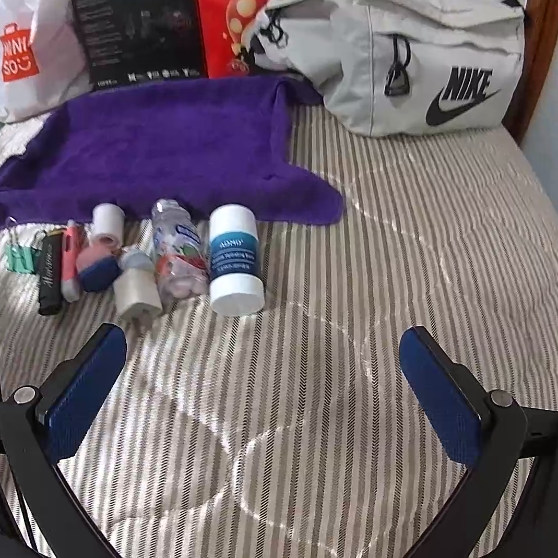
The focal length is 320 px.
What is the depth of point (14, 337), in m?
0.201
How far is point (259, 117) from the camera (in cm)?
36.5
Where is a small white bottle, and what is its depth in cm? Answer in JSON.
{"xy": [237, 293], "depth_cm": 19.2}
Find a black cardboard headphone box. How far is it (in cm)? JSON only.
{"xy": [136, 10], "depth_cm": 36.1}
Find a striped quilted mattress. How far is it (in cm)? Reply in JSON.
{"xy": [278, 431], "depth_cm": 16.5}
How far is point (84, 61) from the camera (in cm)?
43.1
